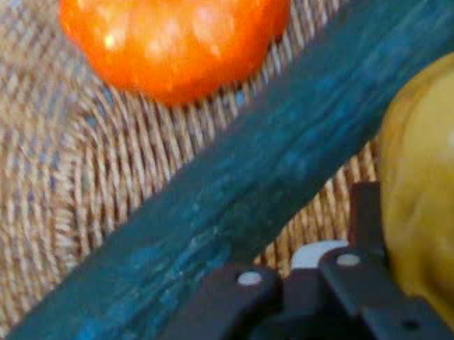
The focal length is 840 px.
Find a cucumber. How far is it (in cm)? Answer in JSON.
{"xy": [338, 123], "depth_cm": 25.1}
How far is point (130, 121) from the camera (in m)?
0.32
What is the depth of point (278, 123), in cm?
24.8
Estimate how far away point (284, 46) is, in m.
0.31
